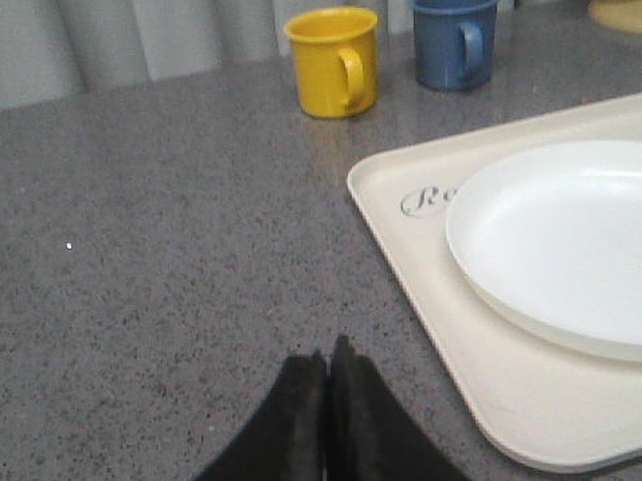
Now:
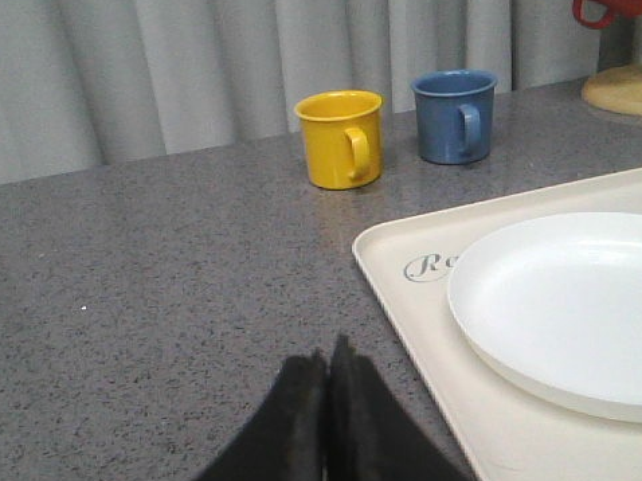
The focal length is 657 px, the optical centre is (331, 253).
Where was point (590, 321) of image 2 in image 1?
[593, 257]
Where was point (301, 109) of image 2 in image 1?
[291, 29]
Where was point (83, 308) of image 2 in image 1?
[68, 245]
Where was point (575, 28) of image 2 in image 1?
out of view
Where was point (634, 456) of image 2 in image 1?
[636, 397]
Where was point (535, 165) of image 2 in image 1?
[538, 90]
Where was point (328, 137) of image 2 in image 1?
[320, 60]
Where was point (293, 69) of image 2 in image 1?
out of view
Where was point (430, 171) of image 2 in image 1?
[428, 97]
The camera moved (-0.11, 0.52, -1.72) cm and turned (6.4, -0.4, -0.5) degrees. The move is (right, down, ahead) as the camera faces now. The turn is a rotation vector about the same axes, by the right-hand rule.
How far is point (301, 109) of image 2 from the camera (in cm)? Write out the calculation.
In image 1: (291, 29)
Lens distortion: small
Corrected for the turn = (291, 29) rotated by (-6.4, 0.4, 0.5) degrees = (298, 108)
Shift in x = 298 - 301 = -3 px, too small to triangulate
Depth ≈ 59.1 cm
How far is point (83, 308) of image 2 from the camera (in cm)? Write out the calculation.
In image 1: (68, 245)
Lens distortion: small
Corrected for the turn = (68, 245) rotated by (-6.4, 0.4, 0.5) degrees = (72, 316)
Shift in x = 72 - 83 = -11 px
Pixels from centre = 72 - 331 = -259 px
Depth = (focal length × move right - pixels from centre × move ahead) / shift = (657 × (-0.11) - (-259) × (-1.72)) / (-11) = (-72.27 - 445.48) / (-11) = -517.75 / (-11) = 47.1 cm
